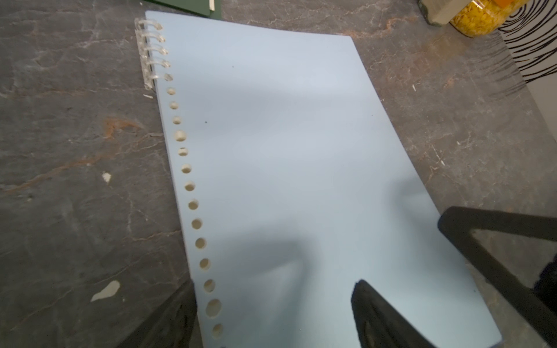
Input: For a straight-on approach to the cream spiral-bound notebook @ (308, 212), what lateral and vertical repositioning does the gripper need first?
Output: Translate 2.1 cm right and 0.7 cm up.
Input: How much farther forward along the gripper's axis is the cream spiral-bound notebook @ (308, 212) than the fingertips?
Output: About 4.6 cm along the axis.
